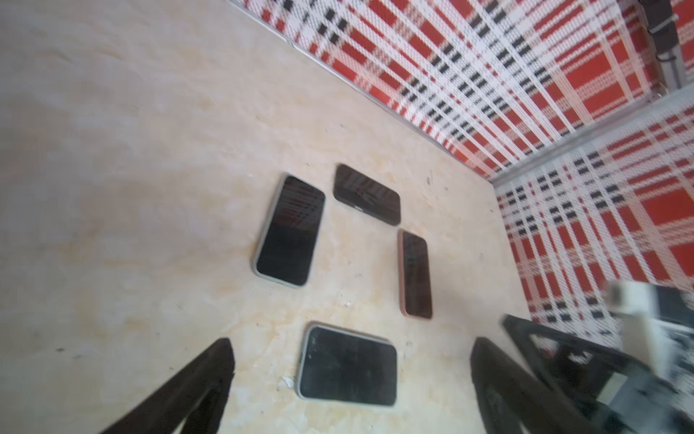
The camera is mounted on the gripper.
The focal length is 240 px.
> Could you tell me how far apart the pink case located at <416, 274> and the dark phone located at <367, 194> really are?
About 16.2 centimetres.
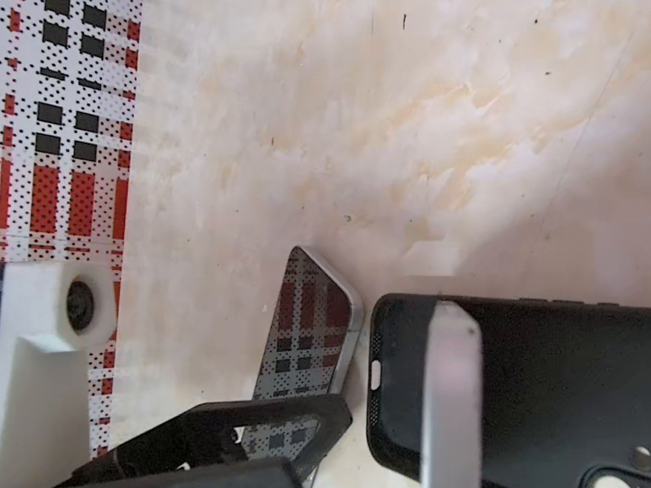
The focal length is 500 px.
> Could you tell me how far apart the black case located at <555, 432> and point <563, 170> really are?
About 8.4 centimetres.
